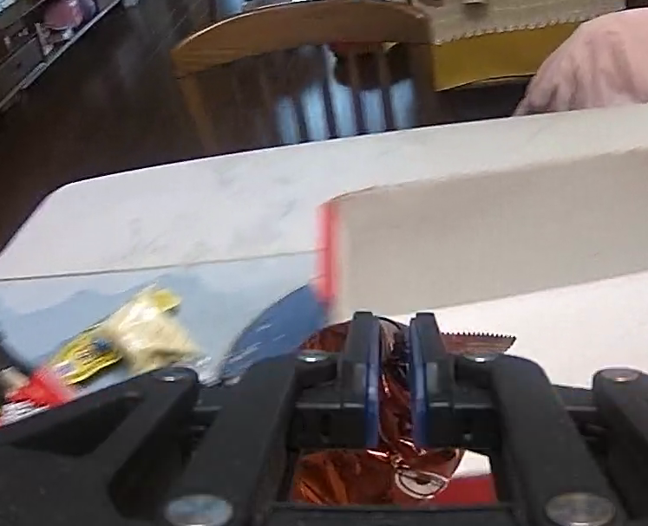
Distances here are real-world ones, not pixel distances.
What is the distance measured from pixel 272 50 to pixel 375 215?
73.0 cm

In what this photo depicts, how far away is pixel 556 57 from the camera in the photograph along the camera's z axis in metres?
0.825

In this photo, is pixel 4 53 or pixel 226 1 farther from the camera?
pixel 226 1

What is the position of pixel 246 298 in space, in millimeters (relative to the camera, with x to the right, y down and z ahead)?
(-63, 30, 528)

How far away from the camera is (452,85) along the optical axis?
79.74 inches

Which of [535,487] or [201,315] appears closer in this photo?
[535,487]

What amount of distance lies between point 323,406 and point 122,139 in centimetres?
268.5

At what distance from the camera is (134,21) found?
3.976 metres

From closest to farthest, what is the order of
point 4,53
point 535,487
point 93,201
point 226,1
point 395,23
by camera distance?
point 535,487, point 93,201, point 395,23, point 4,53, point 226,1

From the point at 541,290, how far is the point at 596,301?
41mm

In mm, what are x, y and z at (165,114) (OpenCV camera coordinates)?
(-697, -625, 2704)

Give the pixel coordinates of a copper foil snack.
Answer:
(396,462)

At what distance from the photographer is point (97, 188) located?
0.724m

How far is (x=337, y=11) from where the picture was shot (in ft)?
3.303

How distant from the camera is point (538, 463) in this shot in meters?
0.067

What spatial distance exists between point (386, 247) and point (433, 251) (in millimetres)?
32

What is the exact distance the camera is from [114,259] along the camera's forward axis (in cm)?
60.6

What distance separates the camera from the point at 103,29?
393.6 centimetres
